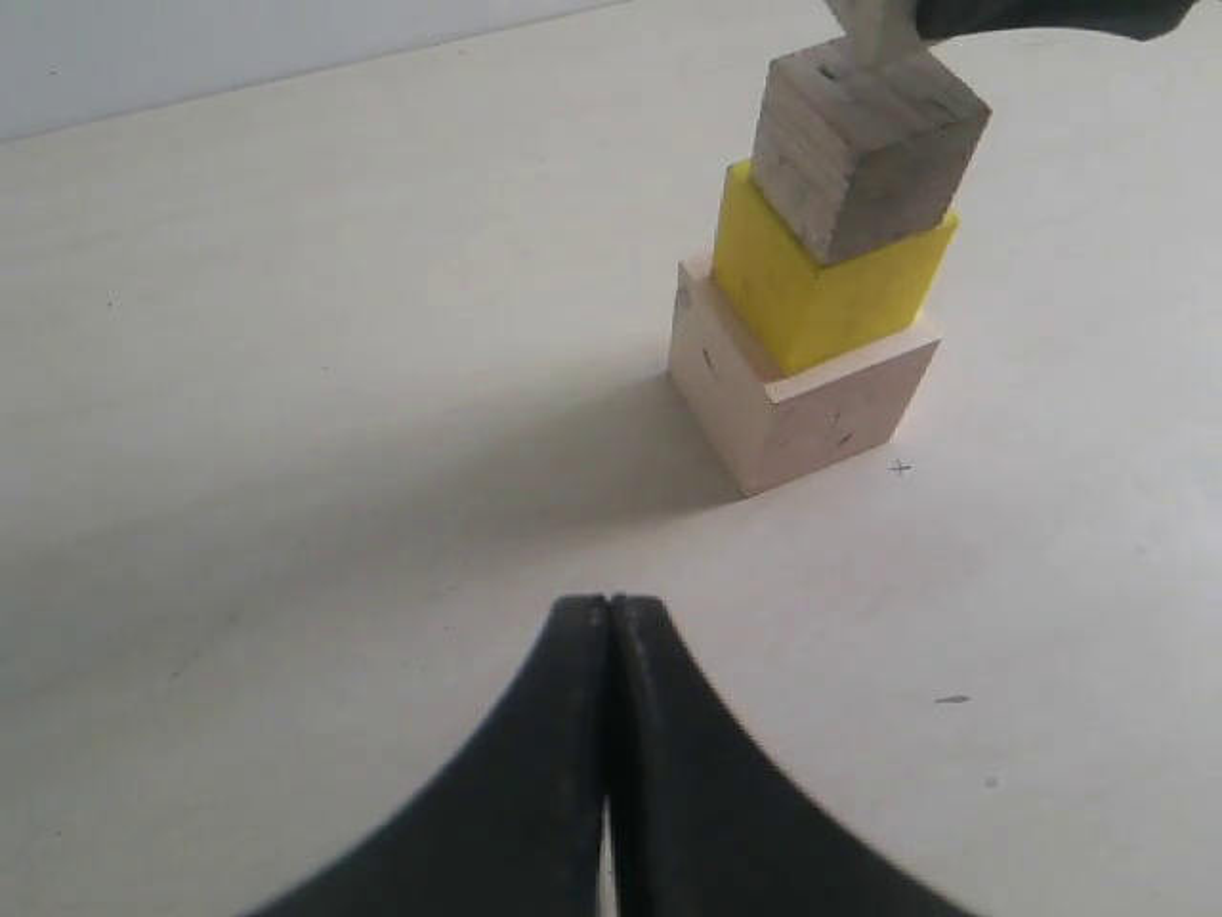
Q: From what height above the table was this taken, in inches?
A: 15
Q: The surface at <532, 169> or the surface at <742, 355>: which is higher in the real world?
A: surface at <742, 355>
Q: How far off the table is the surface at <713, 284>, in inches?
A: 3
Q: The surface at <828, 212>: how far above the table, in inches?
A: 6
